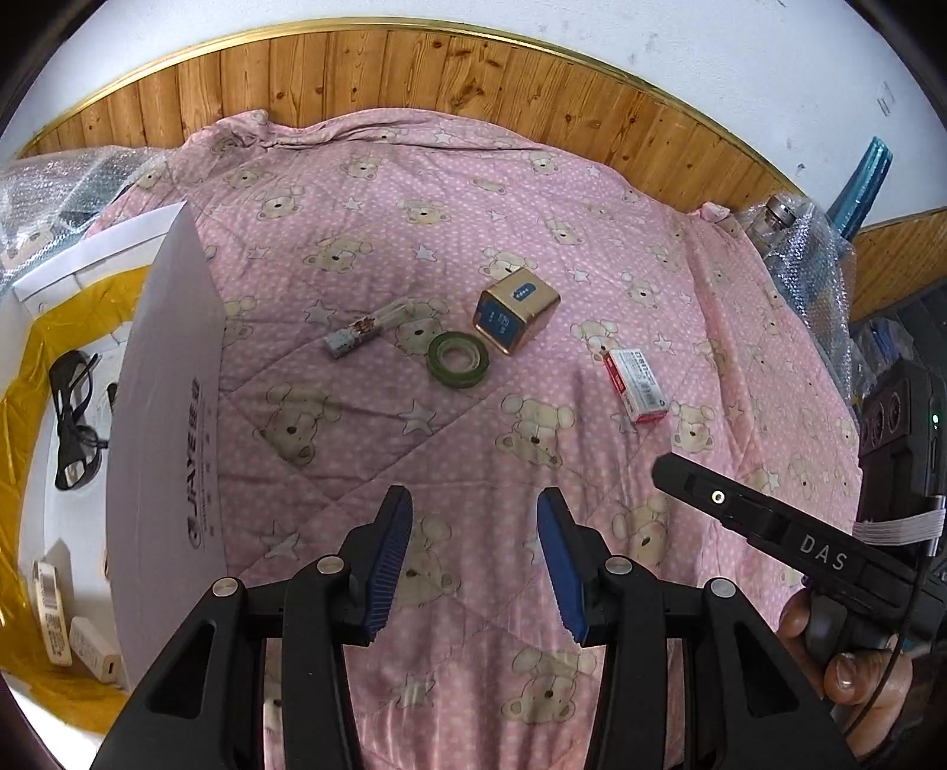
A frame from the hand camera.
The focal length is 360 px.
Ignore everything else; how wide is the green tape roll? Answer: About 0.050 metres.
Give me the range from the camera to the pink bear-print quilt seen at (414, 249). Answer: About 0.347 metres.
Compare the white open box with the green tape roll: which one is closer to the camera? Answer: The white open box.
